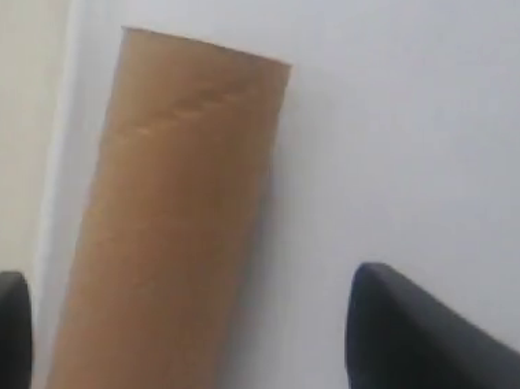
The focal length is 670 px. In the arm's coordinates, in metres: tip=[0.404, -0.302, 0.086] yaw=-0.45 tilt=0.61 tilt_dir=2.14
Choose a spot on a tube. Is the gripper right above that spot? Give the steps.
Tube: at (163, 278)
Going straight down, the gripper lands at: (361, 257)
Error right in the image: about -0.029 m
Error up in the image: about 0.003 m
Image right, in the arm's axes = (cos(yaw), sin(yaw)) = (cos(-0.45), sin(-0.45)) = (0.900, -0.435)
Image up, in the arm's axes = (-sin(yaw), cos(yaw)) = (0.435, 0.900)
Move = error right * image right + error up * image up = -0.029 * (0.900, -0.435) + 0.003 * (0.435, 0.900) = (-0.025, 0.015) m
Target = tip + move = (0.404, -0.302) + (-0.025, 0.015) = (0.379, -0.287) m
Length of the move = sqrt((-0.025)^2 + 0.015^2) = 0.029 m
Lined up (within 0.02 m)? 0.029 >= 0.02, so no
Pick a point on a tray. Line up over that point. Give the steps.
Tray: at (413, 76)
Going straight down, the gripper lands at: (361, 257)
Error right in the image: about 0.014 m
Error up in the image: about 0.054 m
Image right, in the arm's axes = (cos(yaw), sin(yaw)) = (cos(-0.45), sin(-0.45)) = (0.900, -0.435)
Image up, in the arm's axes = (-sin(yaw), cos(yaw)) = (0.435, 0.900)
Move = error right * image right + error up * image up = 0.014 * (0.900, -0.435) + 0.054 * (0.435, 0.900) = (0.036, 0.043) m
Target = tip + move = (0.404, -0.302) + (0.036, 0.043) = (0.440, -0.259) m
Length of the move = sqrt(0.036^2 + 0.043^2) = 0.056 m
Lined up already (within 0.02 m)? 0.056 >= 0.02, so no
